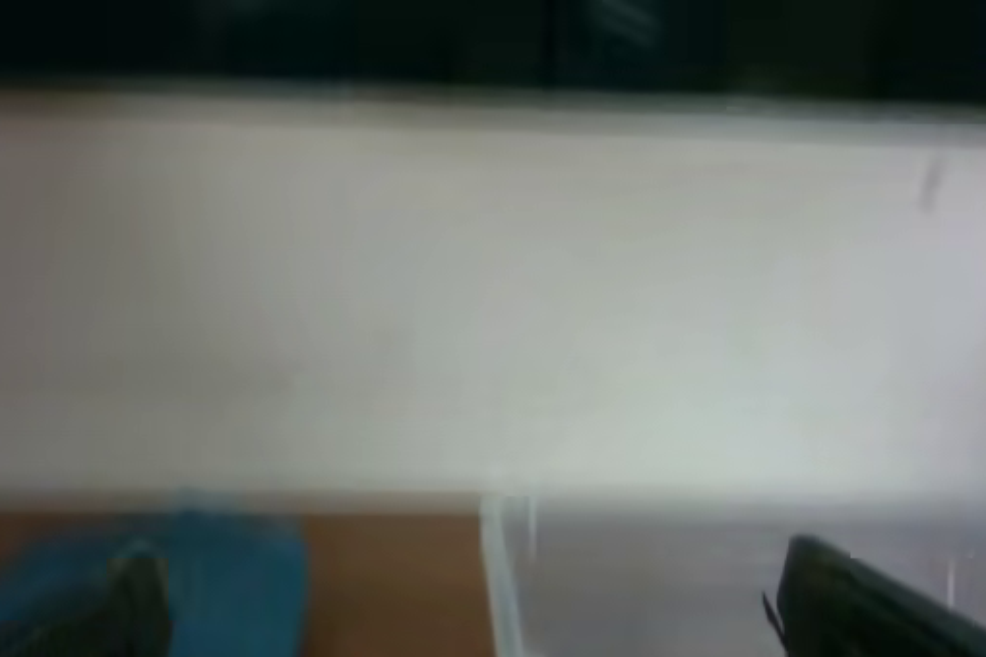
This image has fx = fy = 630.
Prompt: Where is the blue cloth seen at (235, 555) left-right relative to the gripper fingers, and how far? (Unit: inches)
Response: Left: 6.7 inches

Prompt: Ignoring left-right and up-down, how far ahead of the fingers along the tool axis is the blue cloth seen at (235, 555)? (Unit: inches)
Response: 10.2 inches

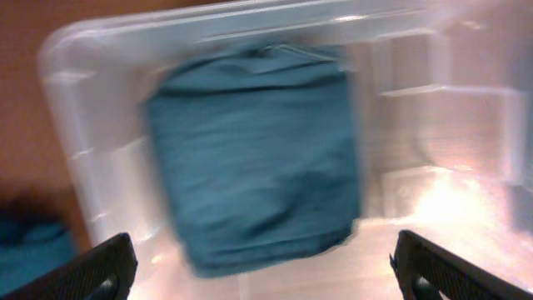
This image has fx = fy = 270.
Prompt: Where is the container seen at (437, 52) left-right relative to the gripper fingers, and how far? (Unit: inches)
Response: Right: 8.2 inches

Prompt: Ignoring left-right and up-down, how far ahead of the fingers along the tool axis is the blue cloth seen at (248, 111)? (Unit: inches)
Response: 6.7 inches

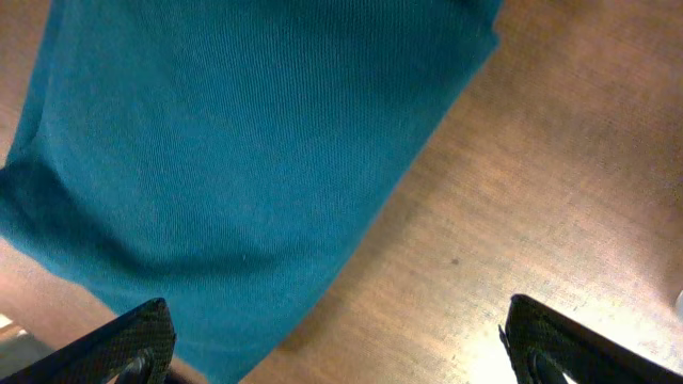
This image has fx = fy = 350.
Prompt: Where is the blue cloth seen at (231, 118) left-right relative to the gripper fingers, and how far? (Unit: inches)
Response: Left: 1.6 inches

Prompt: Ignoring left-right and up-down, how far ahead of the fingers along the tool axis is the blue cloth seen at (231, 118)? (Unit: inches)
Response: 2.2 inches

